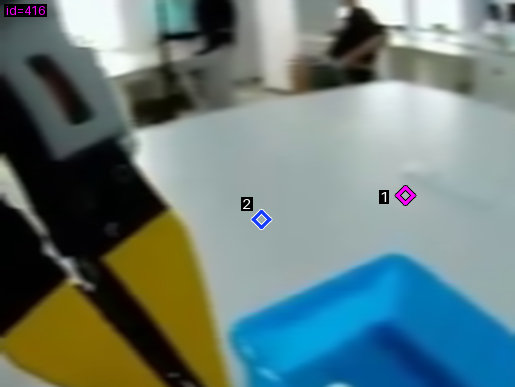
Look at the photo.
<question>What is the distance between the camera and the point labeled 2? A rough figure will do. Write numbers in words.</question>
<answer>forty centimetres</answer>
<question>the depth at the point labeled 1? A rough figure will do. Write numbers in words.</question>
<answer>forty-three centimetres</answer>
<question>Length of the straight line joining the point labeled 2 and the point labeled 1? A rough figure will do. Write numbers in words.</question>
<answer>seventeen centimetres</answer>
